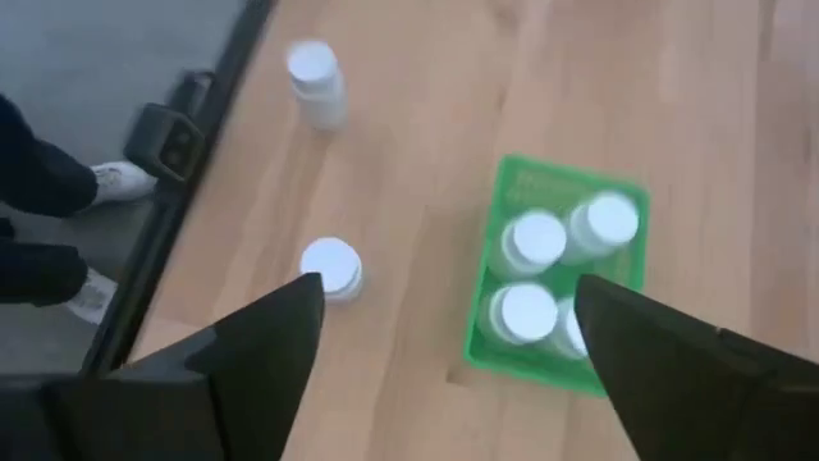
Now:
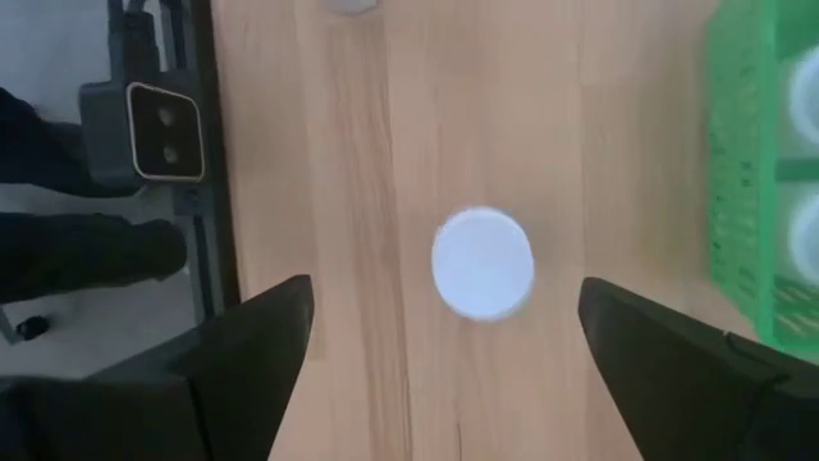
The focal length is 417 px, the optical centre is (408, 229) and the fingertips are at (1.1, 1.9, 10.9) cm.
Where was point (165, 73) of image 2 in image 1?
[193, 116]
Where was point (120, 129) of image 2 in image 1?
[159, 132]
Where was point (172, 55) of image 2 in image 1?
[202, 110]
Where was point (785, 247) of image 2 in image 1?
[487, 311]
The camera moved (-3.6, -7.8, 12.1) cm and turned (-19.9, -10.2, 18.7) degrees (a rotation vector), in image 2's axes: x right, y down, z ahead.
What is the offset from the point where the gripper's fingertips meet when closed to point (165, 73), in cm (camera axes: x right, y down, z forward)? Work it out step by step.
In image 1: (193, 116)
Lens distortion: small
Without the rotation = (193, 116) rotated by (19.9, 10.2, -18.7) degrees = (209, 31)
Disparity in x = 209 - 165 = 44 px
Pixels from centre = 209 - 408 = -199 px
Depth = (focal length · move right - pixels from centre · move ahead) / disparity = (417 · (-3.6) - (-199) · 12.1) / 44 = (-1501.2 - (-2407.9)) / 44 = 906.7 / 44 = 20.6 cm
Right of the camera = (x - centre x) · depth / focal length = (165 - 408) · 20.6 / 417 = -12.0 cm
Down from the camera = (y - centre y) · depth / focal length = (73 - 229) · 20.6 / 417 = -7.7 cm
Offset = (right, down, depth) - fingertips = (-12.0, -7.7, 20.6) - (1.1, 1.9, 10.9) = (-13.1, -9.6, 9.7) cm
Between the fingers? no
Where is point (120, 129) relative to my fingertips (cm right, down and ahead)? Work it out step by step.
In image 1: (159, 132)
Lens distortion: small
Without the rotation = (159, 132) rotated by (19.9, 10.2, -18.7) degrees = (188, 61)
Disparity in x = 188 - 120 = 68 px
Pixels from centre = 188 - 408 = -220 px
Depth = (focal length · move right - pixels from centre · move ahead) / disparity = (417 · (-3.6) - (-220) · 12.1) / 68 = (-1501.2 - (-2662)) / 68 = 1160.8 / 68 = 17.1 cm
Right of the camera ≈ -12.0 cm
Down from the camera ≈ -4.1 cm
Offset = (right, down, depth) - fingertips = (-12.0, -4.1, 17.1) - (1.1, 1.9, 10.9) = (-13.1, -6.0, 6.2) cm
Between the fingers? no
